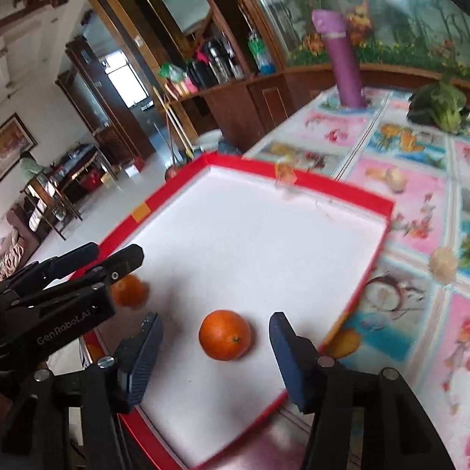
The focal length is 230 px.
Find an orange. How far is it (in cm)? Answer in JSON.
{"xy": [225, 335], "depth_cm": 13.3}
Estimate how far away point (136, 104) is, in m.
3.94
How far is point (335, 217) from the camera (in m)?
0.19
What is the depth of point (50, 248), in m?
2.80
